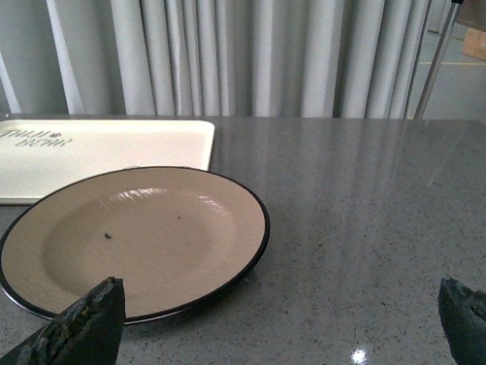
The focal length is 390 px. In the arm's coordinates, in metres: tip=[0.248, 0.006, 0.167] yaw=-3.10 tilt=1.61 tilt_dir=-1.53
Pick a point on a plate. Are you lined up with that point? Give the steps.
Plate: at (179, 232)
Where the gripper would land, going straight down: below the picture
Gap right in the picture ~ -0.070 m
Gap up in the picture ~ 0.236 m
Picture right, in the arm's axes = (cos(yaw), sin(yaw)) = (cos(-3.10), sin(-3.10)) = (-0.999, -0.042)
Picture up, in the arm's axes = (-sin(yaw), cos(yaw)) = (0.042, -0.999)
Move = gap right * picture right + gap up * picture up = -0.070 * (-0.999, -0.042) + 0.236 * (0.042, -0.999) = (0.080, -0.233) m
Target = tip + move = (0.248, 0.006) + (0.080, -0.233) = (0.328, -0.227) m
Distance to move = sqrt(0.080**2 + (-0.233)**2) = 0.246 m
Lined up (within 0.02 m)? 0.246 >= 0.02, so no
